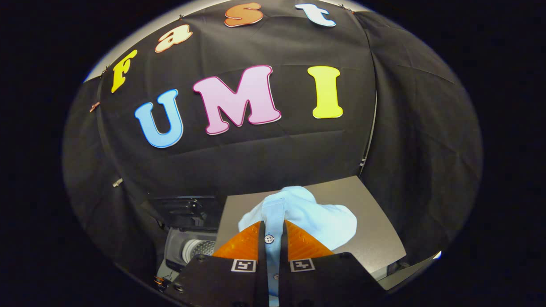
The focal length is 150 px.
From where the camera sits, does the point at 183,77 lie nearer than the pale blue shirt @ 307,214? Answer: No.
